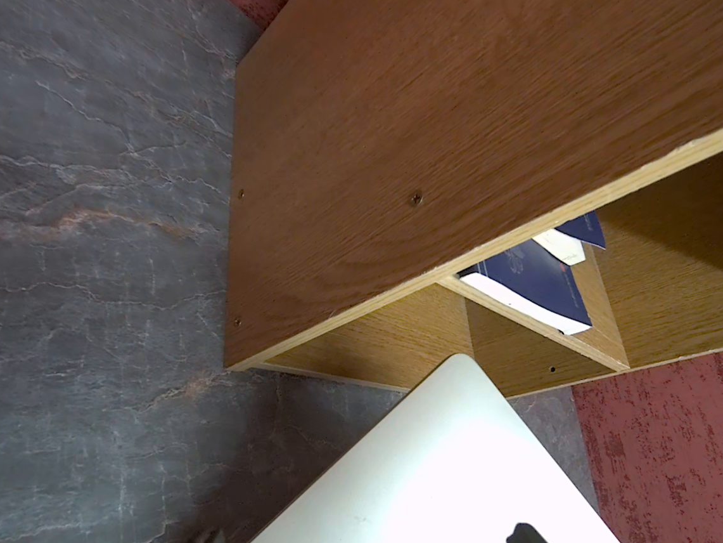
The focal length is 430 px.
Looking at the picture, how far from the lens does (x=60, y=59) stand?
10.94 inches

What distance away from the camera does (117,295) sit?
0.819ft

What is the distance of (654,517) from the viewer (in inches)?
26.86

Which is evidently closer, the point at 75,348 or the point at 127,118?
the point at 75,348

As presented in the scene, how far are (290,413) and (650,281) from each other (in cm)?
34.9

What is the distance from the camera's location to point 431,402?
212mm

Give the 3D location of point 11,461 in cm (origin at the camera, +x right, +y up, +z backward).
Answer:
(-15.9, -8.1, -18.8)

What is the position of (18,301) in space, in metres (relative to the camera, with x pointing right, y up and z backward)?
(-0.172, -0.015, -0.213)

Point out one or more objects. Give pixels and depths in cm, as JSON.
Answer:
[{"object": "bright lid", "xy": [384, 519], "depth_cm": 18.0}]

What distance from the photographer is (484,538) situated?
0.193 meters

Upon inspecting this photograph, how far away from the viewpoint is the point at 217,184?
33.5cm

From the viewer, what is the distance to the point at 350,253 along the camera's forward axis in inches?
8.75

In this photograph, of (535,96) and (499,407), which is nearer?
(535,96)

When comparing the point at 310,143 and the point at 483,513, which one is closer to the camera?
the point at 483,513

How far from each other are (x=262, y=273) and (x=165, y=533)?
0.487ft

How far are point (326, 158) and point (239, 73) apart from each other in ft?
0.609

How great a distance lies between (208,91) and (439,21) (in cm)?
22.0

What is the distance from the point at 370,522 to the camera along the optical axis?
17.8 cm
